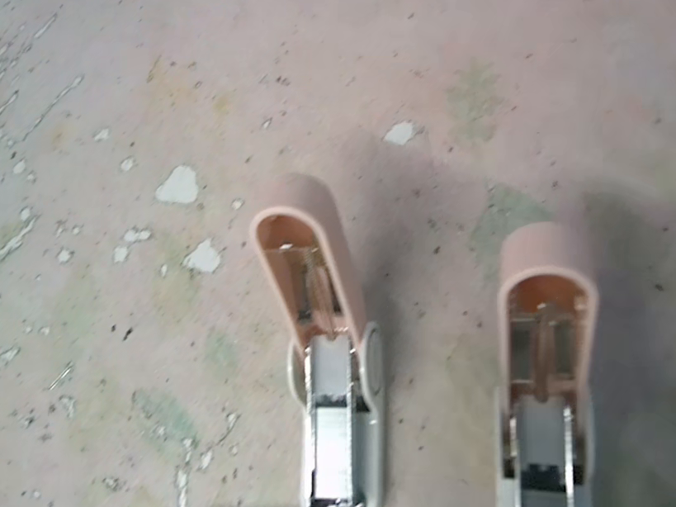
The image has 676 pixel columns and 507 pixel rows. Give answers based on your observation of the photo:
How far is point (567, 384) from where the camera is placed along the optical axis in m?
0.159

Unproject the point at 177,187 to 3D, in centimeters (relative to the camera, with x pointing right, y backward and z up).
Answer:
(-7.0, -24.9, 2.7)

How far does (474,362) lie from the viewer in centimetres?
19.3

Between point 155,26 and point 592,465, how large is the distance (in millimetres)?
260

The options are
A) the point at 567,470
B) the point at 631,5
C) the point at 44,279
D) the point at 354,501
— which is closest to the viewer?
the point at 567,470

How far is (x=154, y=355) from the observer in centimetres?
23.0

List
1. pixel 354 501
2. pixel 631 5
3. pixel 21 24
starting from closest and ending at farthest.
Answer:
1. pixel 354 501
2. pixel 631 5
3. pixel 21 24

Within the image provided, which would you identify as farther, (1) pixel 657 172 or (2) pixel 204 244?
(2) pixel 204 244

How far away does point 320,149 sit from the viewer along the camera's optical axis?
0.762 ft

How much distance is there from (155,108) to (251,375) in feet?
0.425

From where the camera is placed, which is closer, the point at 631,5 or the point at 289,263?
the point at 289,263

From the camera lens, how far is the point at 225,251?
23.3cm

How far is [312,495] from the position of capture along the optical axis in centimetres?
18.3

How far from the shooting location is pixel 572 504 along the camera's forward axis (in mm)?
159

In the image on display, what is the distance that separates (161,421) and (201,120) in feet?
0.404

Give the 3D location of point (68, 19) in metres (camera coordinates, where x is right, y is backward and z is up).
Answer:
(-0.143, -0.300, 0.117)

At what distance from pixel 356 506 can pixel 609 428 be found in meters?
0.084

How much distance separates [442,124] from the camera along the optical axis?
0.718ft

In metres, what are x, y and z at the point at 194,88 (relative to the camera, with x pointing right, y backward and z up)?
(-0.066, -0.261, 0.072)

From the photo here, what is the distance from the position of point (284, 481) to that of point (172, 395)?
56 mm

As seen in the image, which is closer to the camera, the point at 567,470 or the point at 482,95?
the point at 567,470

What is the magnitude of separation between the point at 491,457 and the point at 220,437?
9.9 cm

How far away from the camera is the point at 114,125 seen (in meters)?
0.270
